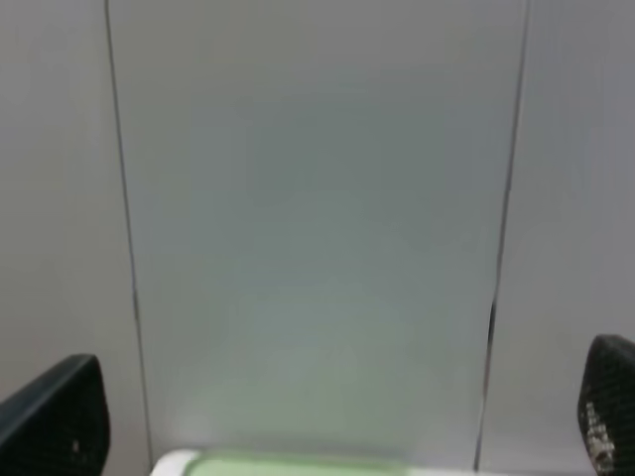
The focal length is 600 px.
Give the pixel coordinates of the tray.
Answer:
(298, 463)

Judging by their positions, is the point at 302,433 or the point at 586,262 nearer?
the point at 586,262

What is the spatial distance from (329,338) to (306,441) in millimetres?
132

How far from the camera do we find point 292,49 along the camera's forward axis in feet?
1.656

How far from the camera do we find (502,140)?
1.695 ft

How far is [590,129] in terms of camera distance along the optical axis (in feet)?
1.656

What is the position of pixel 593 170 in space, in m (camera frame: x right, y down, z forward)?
(0.235, -0.055, 0.517)

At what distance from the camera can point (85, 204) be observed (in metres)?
0.572

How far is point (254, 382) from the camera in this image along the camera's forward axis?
632 millimetres

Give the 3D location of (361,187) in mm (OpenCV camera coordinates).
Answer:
(41, -42, 543)

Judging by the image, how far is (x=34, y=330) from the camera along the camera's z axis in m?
0.629

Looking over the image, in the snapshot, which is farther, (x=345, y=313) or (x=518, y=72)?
(x=345, y=313)

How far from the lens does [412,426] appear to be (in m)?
0.636

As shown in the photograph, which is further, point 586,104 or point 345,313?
point 345,313

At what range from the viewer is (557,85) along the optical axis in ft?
1.621

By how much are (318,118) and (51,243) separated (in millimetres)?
289

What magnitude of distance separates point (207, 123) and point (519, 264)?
308mm

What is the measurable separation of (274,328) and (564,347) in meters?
0.280
